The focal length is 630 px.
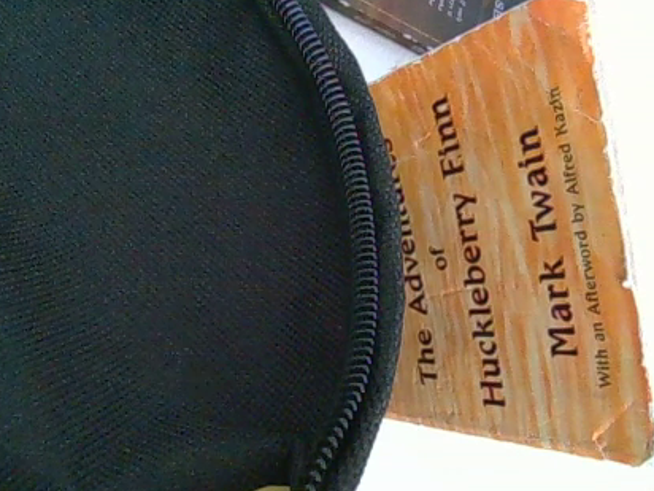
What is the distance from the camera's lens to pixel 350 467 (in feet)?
0.250

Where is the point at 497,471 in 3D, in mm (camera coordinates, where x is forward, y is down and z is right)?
(338, 124, 93)

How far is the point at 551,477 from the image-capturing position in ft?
1.178

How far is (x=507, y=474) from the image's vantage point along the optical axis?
342 millimetres

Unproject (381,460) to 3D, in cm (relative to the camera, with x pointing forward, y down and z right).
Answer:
(30.0, 10.5, 2.7)

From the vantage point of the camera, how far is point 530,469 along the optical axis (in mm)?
351

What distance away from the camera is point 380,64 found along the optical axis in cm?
31.8

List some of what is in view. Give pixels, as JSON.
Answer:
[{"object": "orange book", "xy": [529, 229]}]

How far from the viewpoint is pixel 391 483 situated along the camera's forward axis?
0.991 ft

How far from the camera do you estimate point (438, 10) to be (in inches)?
13.03

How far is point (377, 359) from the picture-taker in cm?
8.1
